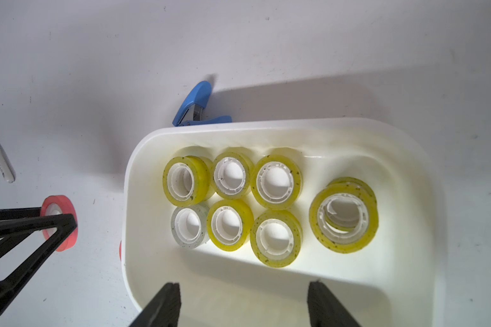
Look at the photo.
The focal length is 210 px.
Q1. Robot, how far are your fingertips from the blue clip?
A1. Around 193 mm

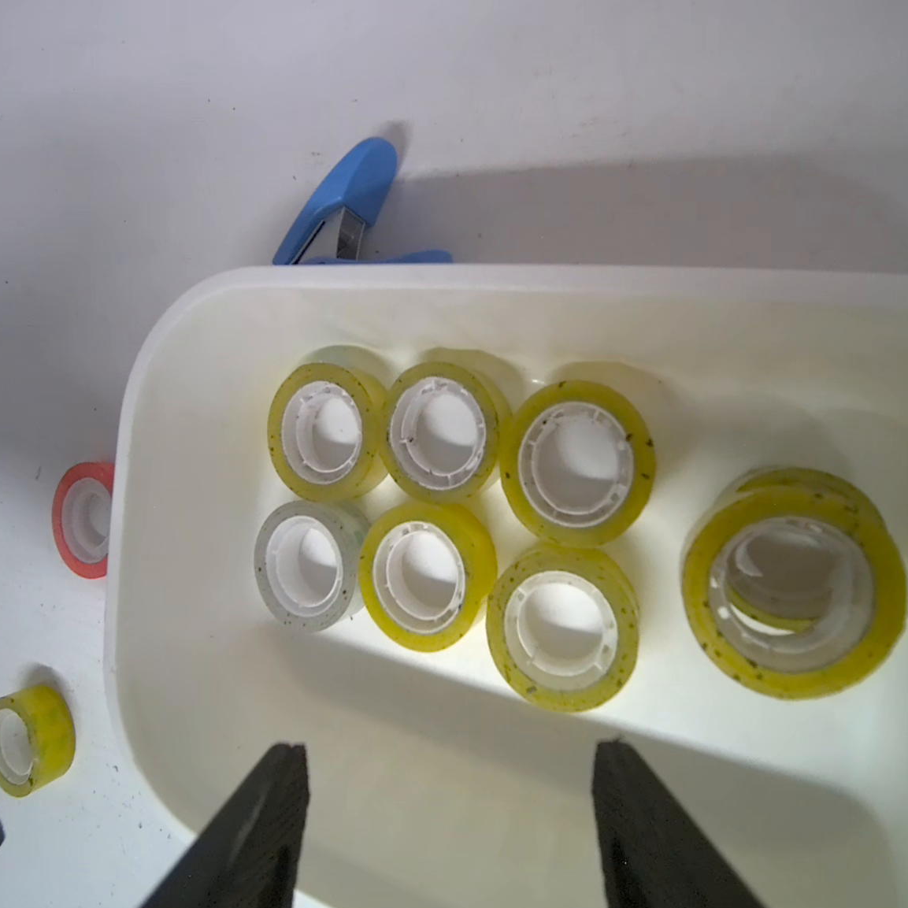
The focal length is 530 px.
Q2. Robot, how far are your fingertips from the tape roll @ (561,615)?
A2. Around 100 mm

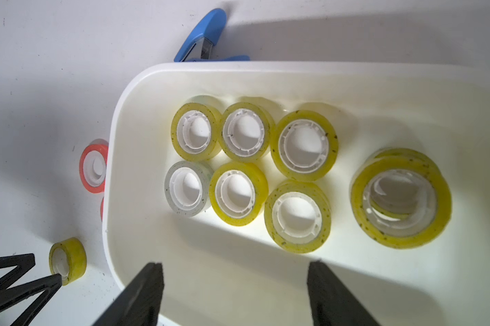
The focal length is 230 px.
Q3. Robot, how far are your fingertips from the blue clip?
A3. Around 172 mm

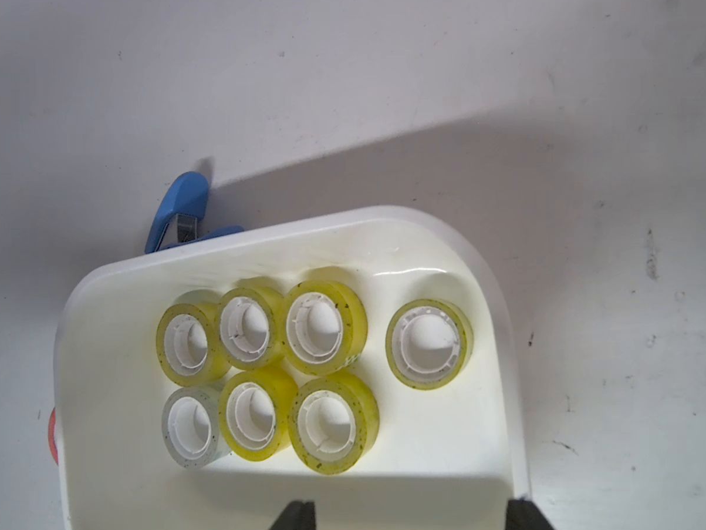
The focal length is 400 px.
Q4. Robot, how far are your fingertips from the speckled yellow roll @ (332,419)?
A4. Around 145 mm

